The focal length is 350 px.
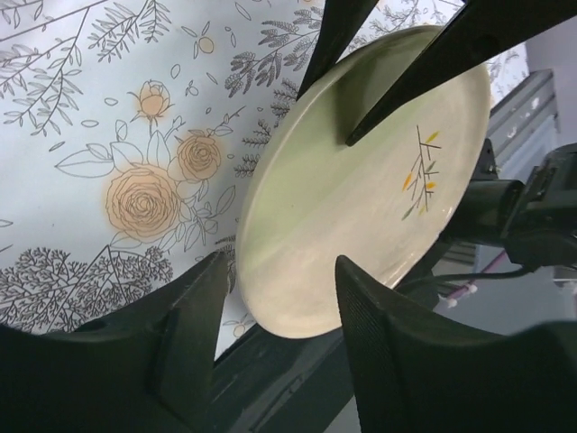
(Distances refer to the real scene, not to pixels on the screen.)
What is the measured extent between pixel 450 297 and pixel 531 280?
0.221 meters

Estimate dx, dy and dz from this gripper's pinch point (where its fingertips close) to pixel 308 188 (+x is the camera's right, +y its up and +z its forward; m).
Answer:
(0.016, 0.034, 0.035)

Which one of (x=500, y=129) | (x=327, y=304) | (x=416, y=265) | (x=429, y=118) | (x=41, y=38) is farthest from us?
(x=500, y=129)

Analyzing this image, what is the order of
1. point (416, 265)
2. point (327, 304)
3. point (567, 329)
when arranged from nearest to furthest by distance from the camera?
point (567, 329) → point (327, 304) → point (416, 265)

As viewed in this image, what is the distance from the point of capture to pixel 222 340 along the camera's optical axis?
0.226 m

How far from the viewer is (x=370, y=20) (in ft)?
0.908

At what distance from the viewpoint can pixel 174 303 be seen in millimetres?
92

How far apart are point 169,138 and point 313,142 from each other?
83mm

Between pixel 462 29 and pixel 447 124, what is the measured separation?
12.3 cm

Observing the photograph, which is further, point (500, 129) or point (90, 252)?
point (500, 129)

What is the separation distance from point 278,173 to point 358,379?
0.303ft

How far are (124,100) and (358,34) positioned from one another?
18.5cm

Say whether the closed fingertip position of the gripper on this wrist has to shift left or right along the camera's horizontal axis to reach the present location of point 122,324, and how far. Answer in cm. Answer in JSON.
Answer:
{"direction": "left", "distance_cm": 3.3}

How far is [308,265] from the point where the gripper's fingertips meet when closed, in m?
0.076

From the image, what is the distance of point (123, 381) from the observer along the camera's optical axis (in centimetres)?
6.1

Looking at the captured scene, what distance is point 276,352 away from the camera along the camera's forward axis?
0.254m

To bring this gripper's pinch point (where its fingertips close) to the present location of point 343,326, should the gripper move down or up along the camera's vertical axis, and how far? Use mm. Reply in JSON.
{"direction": "down", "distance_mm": 23}

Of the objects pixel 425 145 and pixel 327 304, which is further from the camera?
pixel 327 304

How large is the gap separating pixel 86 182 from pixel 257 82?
0.388 feet

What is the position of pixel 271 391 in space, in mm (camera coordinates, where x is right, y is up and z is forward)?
(-7, -123, 253)

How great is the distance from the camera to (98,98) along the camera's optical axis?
175mm

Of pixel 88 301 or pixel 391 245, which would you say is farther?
pixel 391 245

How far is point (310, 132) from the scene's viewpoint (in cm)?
16.4

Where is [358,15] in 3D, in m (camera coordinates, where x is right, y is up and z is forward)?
(0.030, 0.080, 0.137)

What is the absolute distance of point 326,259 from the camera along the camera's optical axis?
23.1 cm

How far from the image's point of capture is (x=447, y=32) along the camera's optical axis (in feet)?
0.369

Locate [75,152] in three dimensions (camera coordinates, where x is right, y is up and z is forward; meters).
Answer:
(-0.101, 0.033, 0.171)
